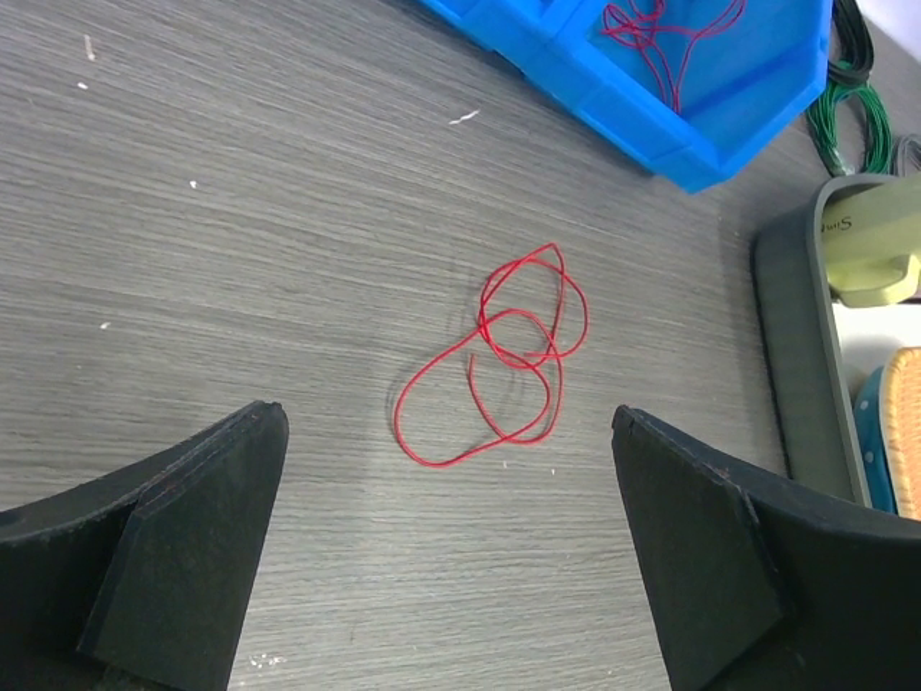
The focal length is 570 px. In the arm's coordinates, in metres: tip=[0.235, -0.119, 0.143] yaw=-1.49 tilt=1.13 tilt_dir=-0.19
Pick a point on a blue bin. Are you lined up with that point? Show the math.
Blue bin: at (753, 75)
Going straight down, the gripper lands at: (309, 432)
Error right in the image ≈ 0.256 m
Error up in the image ≈ 0.233 m
Image right, in the arm's axes = (cos(yaw), sin(yaw)) = (cos(-1.49), sin(-1.49)) = (0.081, -0.997)
Image up, in the arm's axes = (-sin(yaw), cos(yaw)) = (0.997, 0.081)
Move = error right · image right + error up · image up = 0.256 · (0.081, -0.997) + 0.233 · (0.997, 0.081) = (0.253, -0.236) m
Target = tip + move = (0.235, -0.119) + (0.253, -0.236) = (0.488, -0.355) m
Length of the move = √(0.253² + (-0.236)²) = 0.346 m
Lined up (within 0.02 m)? 0.346 ≥ 0.02, so no
